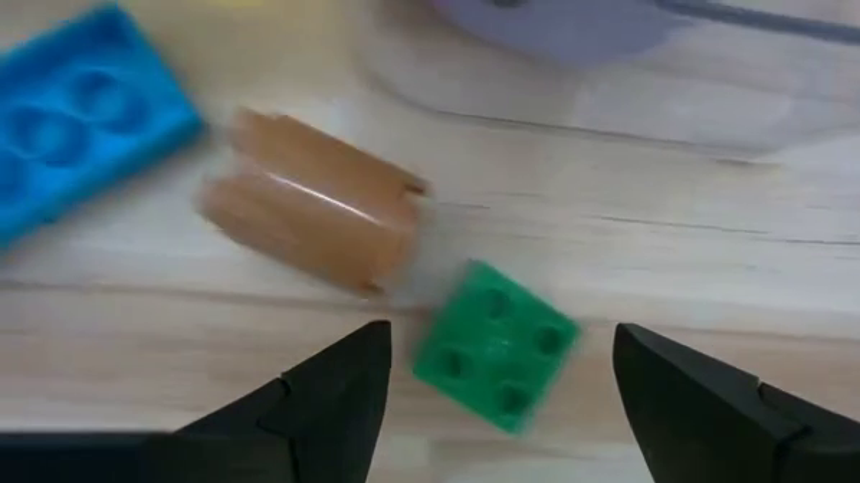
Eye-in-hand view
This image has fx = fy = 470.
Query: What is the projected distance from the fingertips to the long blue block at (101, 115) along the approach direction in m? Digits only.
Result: 0.016
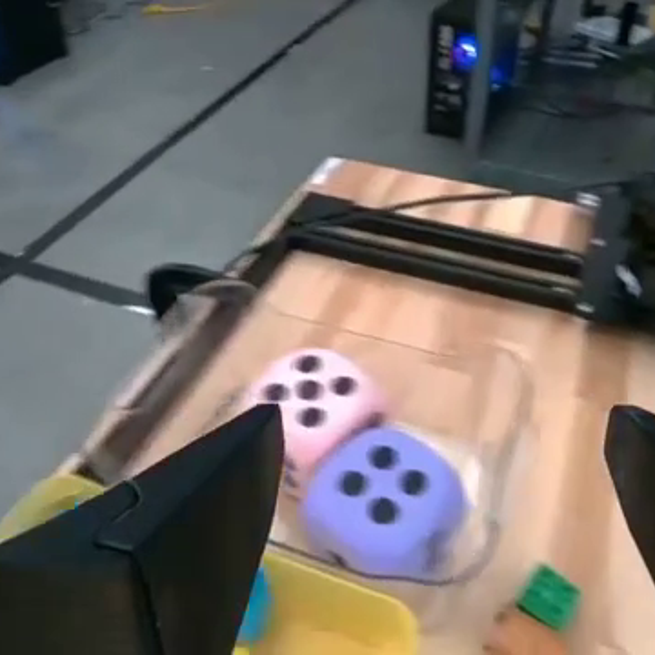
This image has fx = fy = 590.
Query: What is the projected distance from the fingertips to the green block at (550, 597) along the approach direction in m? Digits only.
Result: 0.191
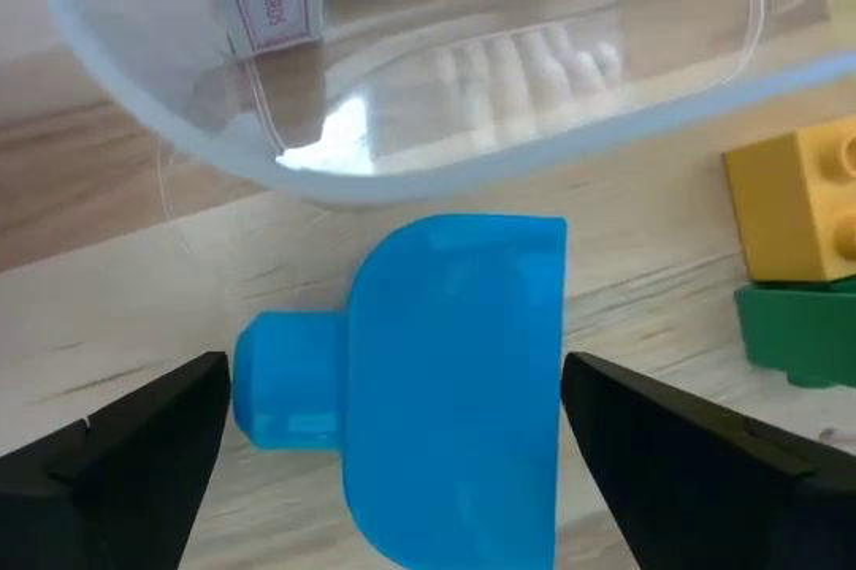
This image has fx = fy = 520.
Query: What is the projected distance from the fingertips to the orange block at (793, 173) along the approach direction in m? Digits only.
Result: 0.011
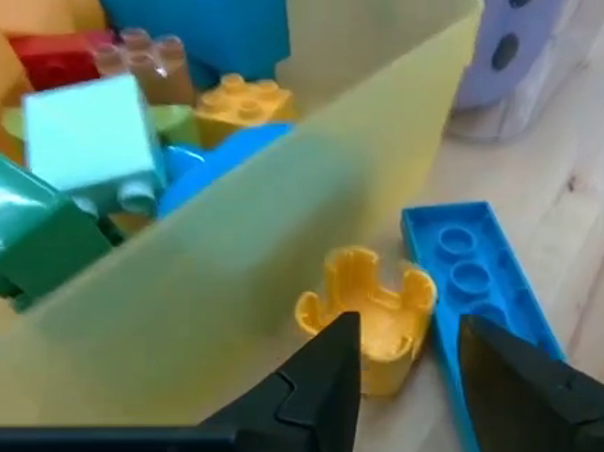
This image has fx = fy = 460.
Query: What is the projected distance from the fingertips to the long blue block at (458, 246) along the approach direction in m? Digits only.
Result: 0.052
